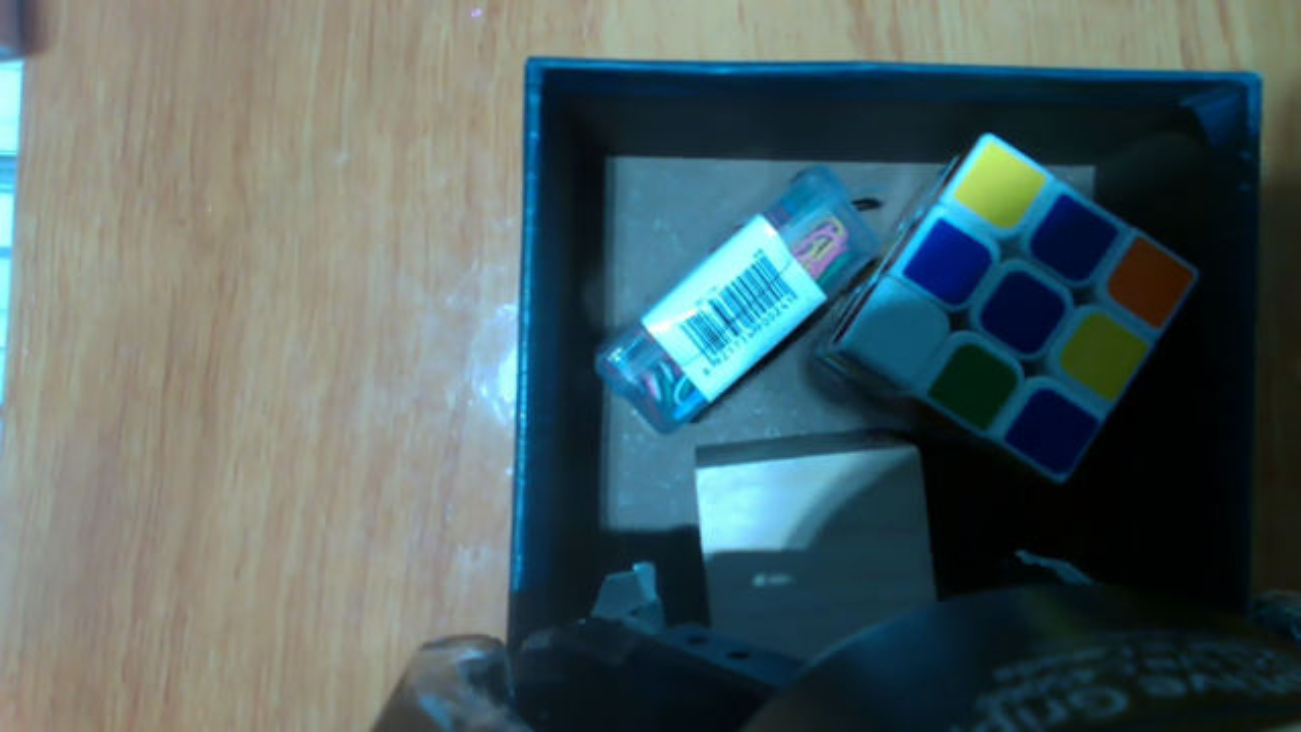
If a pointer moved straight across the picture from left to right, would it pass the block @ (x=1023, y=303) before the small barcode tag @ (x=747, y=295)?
No.
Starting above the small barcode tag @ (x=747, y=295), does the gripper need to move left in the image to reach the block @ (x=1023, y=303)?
No.
